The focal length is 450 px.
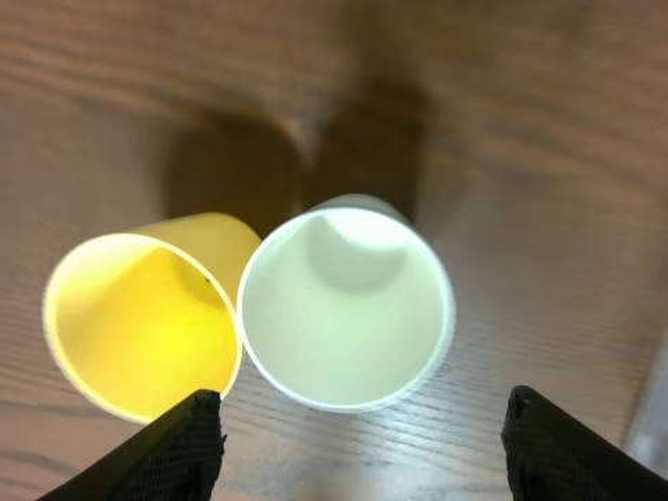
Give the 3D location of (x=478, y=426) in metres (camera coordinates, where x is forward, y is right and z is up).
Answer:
(0.263, 0.086, -0.104)

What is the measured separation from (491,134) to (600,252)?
84 mm

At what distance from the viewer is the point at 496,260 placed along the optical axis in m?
0.23

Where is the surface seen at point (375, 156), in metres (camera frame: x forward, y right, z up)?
(0.225, 0.021, 0.047)

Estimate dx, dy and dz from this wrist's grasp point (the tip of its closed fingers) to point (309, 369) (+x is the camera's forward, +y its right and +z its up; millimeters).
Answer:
(81, -13, -12)

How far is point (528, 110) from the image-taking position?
0.21 metres

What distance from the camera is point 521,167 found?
0.22 metres

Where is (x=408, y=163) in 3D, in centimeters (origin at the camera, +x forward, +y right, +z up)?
(22.4, 3.7, 4.3)

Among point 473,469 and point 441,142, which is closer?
point 441,142

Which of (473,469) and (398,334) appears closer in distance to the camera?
(398,334)

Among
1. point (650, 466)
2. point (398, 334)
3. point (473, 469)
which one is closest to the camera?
point (398, 334)

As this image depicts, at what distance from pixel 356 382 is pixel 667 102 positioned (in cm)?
19.2

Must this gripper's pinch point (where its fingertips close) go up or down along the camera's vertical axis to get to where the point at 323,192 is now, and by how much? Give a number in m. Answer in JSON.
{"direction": "up", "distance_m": 0.063}

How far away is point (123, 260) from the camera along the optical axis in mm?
196

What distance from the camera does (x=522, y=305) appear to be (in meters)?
0.24

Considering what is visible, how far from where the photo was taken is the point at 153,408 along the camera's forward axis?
7.15 inches

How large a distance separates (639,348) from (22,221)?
347 millimetres

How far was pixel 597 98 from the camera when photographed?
206 millimetres

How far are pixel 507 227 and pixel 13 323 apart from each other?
0.29m

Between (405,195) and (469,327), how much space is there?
0.08 metres

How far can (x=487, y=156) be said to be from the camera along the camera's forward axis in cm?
21.9

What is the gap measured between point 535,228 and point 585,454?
0.18m

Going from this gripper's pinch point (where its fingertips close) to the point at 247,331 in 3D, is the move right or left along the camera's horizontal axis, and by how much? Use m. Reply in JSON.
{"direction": "left", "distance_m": 0.034}

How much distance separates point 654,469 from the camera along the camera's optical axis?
0.21 meters

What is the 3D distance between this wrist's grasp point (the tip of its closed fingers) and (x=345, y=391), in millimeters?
79

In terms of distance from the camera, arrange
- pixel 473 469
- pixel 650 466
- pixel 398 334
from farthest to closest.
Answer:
pixel 473 469 > pixel 650 466 > pixel 398 334

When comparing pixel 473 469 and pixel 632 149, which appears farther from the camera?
pixel 473 469
